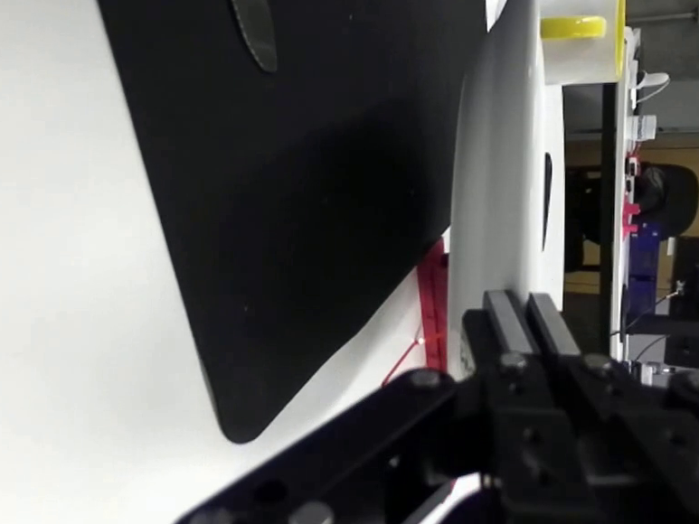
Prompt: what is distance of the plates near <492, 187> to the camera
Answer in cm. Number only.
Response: 19.6

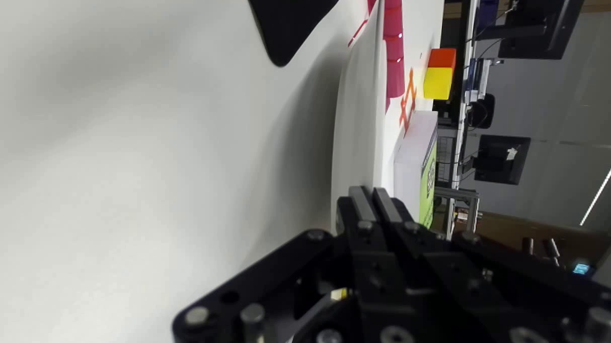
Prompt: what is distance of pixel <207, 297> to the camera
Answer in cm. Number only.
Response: 8.9

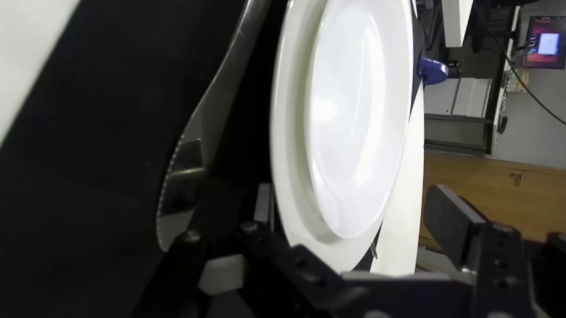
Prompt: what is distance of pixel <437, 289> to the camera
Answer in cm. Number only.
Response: 8.7

